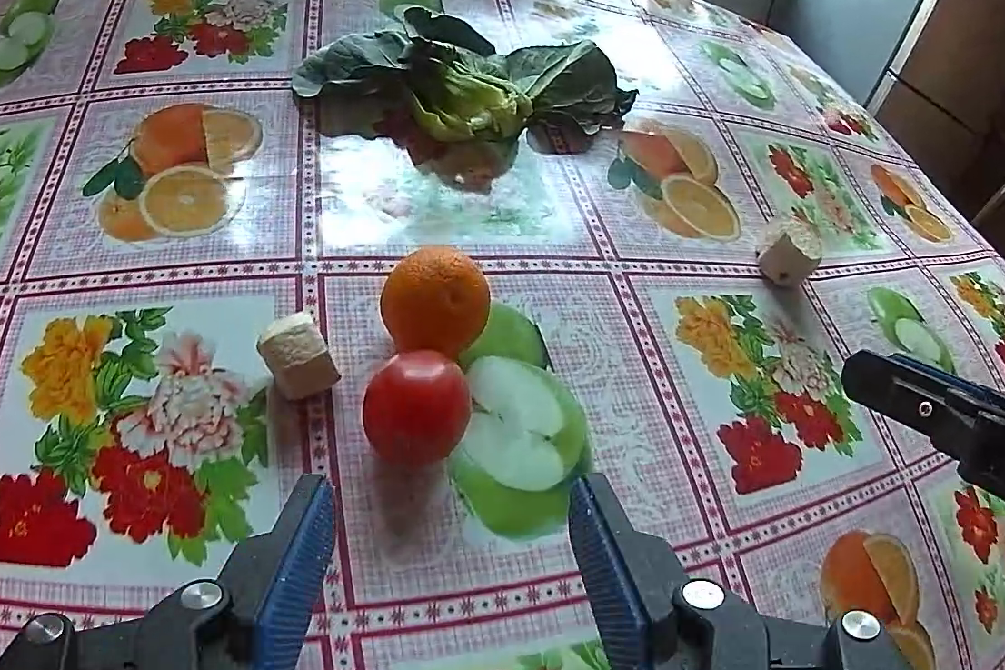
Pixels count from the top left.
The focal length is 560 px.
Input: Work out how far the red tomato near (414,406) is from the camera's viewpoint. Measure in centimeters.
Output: ~14.8 cm.
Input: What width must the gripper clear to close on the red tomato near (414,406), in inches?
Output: ~1.2 in.
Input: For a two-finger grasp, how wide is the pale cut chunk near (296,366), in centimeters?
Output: ~1.8 cm.
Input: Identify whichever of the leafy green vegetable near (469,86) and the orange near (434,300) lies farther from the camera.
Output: The leafy green vegetable.
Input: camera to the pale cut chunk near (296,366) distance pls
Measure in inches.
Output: ~6.1 in.
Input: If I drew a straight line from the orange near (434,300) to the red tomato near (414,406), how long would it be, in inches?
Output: ~1.5 in.
